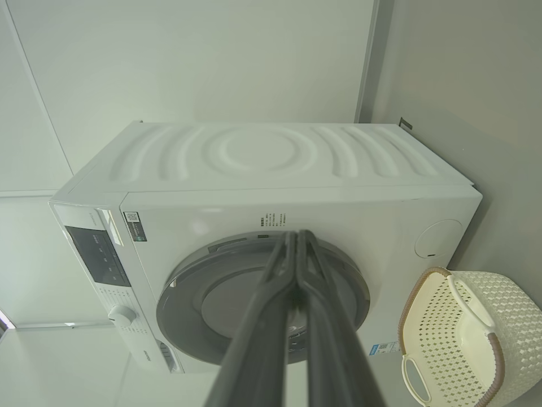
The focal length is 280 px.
Prompt: camera to pixel (155, 55) distance pls
(in metres) Format: JSON
Response: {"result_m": 0.84}

Prompt: Taking 1.9 m as the threshold, is pixel (3, 234) beyond it from the camera? Format: JSON
Response: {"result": false}

Prompt: How far is pixel (324, 96) from where the picture was taken, in metres? Format: JSON
Response: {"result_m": 0.97}

Prompt: What distance separates pixel (163, 48) from the camera, in metres? Format: JSON
Response: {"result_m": 0.83}

Prompt: Measure the straight-line distance from pixel (163, 48) to pixel (38, 238). (in metres) Format: JSON
Response: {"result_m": 0.87}

Prompt: Which one is closer to the lens, pixel (80, 62) or pixel (38, 238), in this image? Format: JSON
Response: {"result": "pixel (80, 62)"}

